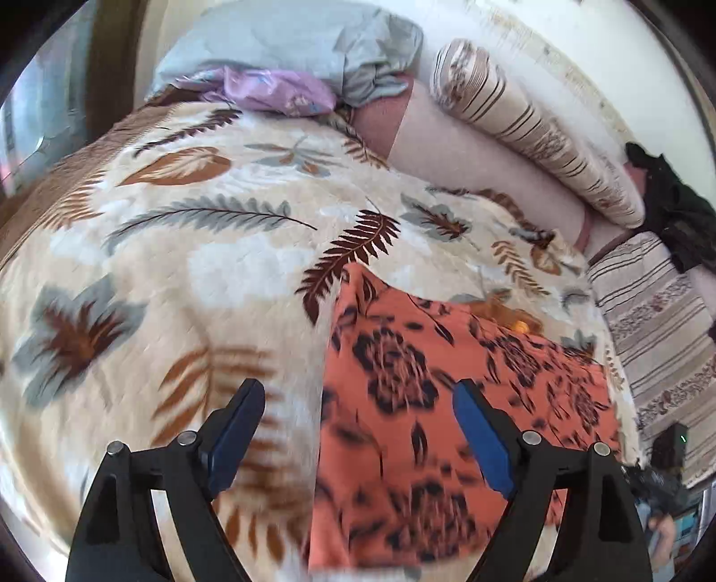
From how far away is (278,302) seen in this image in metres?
0.235

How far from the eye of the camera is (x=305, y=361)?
21.3 cm

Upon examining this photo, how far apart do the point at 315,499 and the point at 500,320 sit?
297mm

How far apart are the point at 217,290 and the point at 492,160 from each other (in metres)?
0.622

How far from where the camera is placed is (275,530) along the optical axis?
0.126 metres

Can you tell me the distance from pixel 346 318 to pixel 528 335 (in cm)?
26.8

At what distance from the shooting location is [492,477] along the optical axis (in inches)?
2.61

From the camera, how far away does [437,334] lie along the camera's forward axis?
0.253m

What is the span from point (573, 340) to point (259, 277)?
53.7 cm

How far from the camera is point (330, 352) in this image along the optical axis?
19.8 cm

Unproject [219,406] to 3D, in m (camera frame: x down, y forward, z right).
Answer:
(0.067, 0.161, -0.093)

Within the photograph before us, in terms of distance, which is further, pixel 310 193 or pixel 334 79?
pixel 334 79

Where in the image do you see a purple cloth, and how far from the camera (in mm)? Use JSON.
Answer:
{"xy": [268, 90], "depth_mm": 364}

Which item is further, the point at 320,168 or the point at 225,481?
the point at 320,168

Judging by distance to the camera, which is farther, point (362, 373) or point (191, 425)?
point (362, 373)

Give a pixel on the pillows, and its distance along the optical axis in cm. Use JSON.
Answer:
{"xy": [537, 125], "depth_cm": 38.0}

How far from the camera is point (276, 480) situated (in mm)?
149

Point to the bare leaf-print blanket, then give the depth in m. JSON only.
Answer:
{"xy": [178, 268], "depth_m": 0.211}

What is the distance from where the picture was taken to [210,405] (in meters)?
0.159

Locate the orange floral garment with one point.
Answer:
[447, 403]

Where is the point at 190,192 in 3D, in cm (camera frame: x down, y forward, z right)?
(-14.2, 27.3, -20.6)
